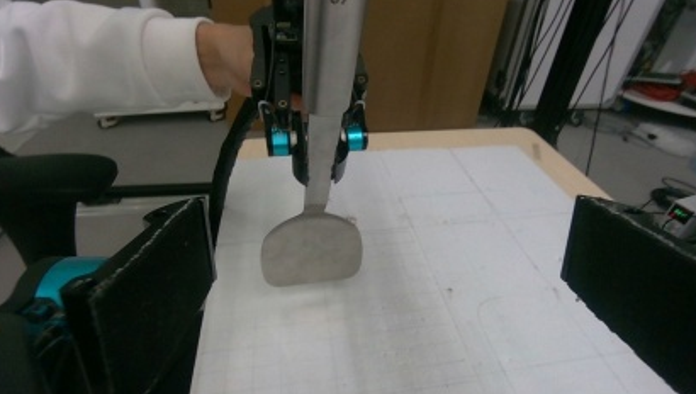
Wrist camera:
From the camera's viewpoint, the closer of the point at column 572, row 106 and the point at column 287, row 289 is the point at column 287, row 289.
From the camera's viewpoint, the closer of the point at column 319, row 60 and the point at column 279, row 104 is the point at column 319, row 60.
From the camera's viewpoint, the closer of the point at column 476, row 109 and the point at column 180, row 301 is the point at column 180, row 301.
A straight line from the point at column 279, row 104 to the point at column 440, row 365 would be 27 cm long.
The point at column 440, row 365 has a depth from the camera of 33 cm.
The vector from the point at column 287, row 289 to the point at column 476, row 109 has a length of 202 cm.
